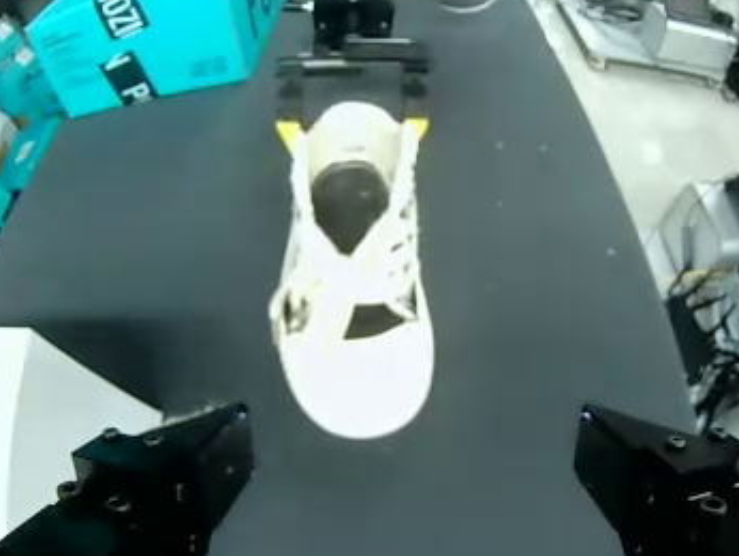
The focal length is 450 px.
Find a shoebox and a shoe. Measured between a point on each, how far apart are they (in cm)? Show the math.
Shoebox: at (174, 18), depth ≈ 38.9 cm
Shoe: at (349, 306), depth ≈ 24.9 cm
Offset in the image plane ≈ 36.1 cm
Depth offset = 38.9 - 24.9 = 14.0 cm
Total distance = √(offset in the image plane² + depth offset²) = √(36.1² + 14.0²) = 38.7 cm
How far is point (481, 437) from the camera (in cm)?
27.1
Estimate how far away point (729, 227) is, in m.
0.917
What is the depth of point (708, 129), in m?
1.629
